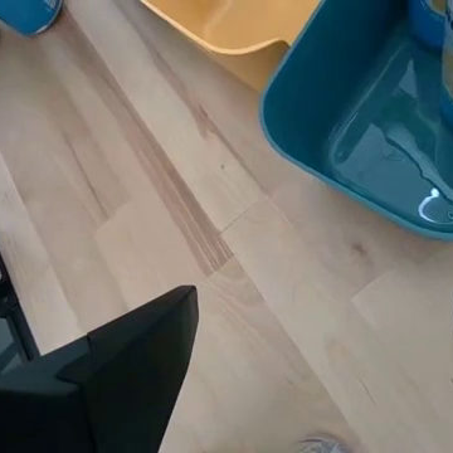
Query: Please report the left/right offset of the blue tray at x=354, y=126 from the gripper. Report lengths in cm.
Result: 3.5 centimeters right
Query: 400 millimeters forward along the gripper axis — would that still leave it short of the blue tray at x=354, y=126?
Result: nope
